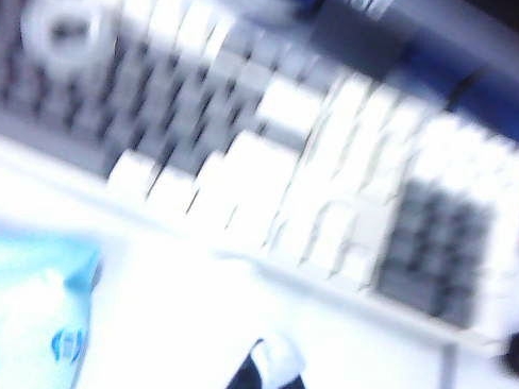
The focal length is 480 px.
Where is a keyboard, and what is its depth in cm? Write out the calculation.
Position in the image: (367, 196)
Opposite edges: (195, 237), (284, 38)
Size in the image = sqrt((284 - 195)**2 + (237 - 38)**2) = 218 px
True size ~ 14.2 cm
Distance from the camera = focal length * true size / size in the image = 480 * 14.2 / 218 = 31.3 cm
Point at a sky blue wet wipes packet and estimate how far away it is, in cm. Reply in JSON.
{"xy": [31, 277], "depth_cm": 22.4}
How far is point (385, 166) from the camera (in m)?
0.307
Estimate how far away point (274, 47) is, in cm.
32.1
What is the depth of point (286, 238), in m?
0.278
